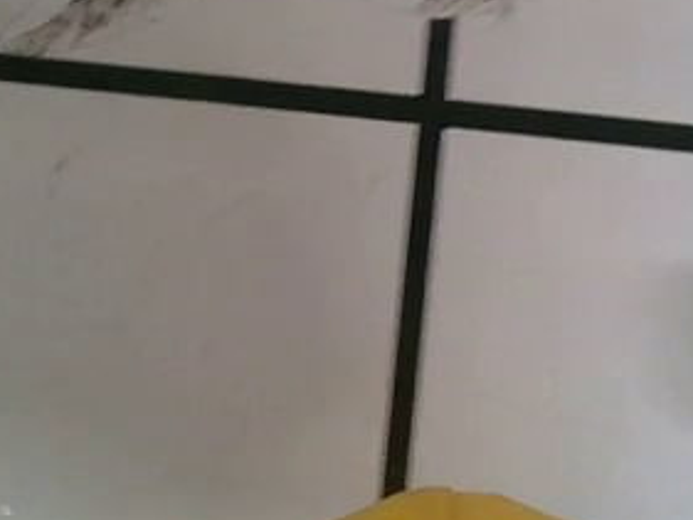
What's the camera's distance to the spot at (200,469) in millimeters? Leave out the unit. Answer: 138
Along the viewing direction, how far away is the spot at (575,82) in millimeters? Leave out the unit. Answer: 131
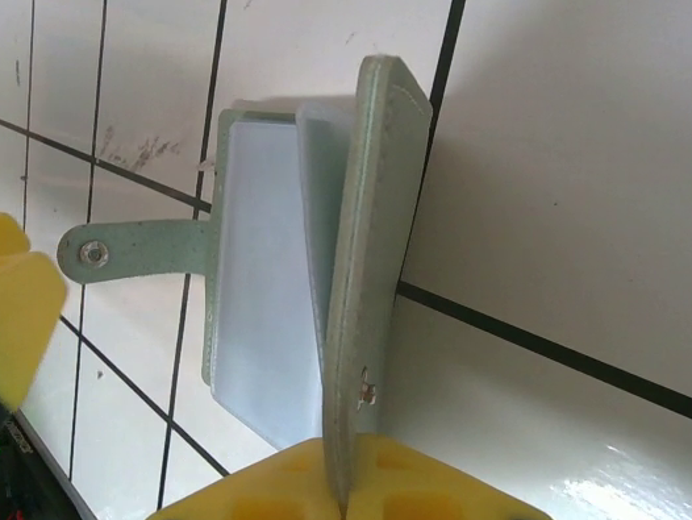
What's the camera's distance to the spot at (204,182) in millimeters? Leave out the unit. Answer: 203
Along the viewing direction, how far away is the spot at (521,206) in millimeters? Leave out the unit. Answer: 121
